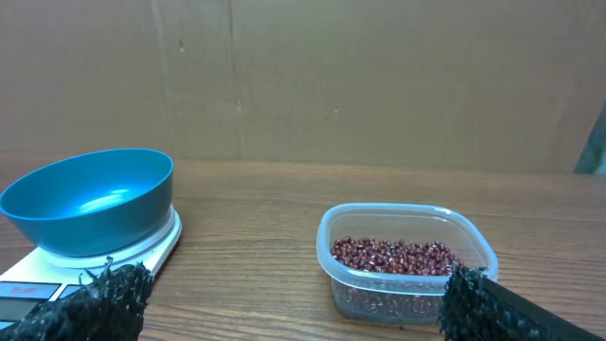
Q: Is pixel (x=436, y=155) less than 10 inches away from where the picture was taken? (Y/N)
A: N
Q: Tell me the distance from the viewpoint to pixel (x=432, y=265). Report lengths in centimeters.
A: Estimated at 30.4 centimeters.
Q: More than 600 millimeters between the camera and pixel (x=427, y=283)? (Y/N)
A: N
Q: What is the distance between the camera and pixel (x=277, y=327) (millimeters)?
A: I'd estimate 290 millimeters.
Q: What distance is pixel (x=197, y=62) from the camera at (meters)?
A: That's 0.577 meters.
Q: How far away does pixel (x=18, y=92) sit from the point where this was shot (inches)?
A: Pixel (x=18, y=92) sits about 25.2 inches away.
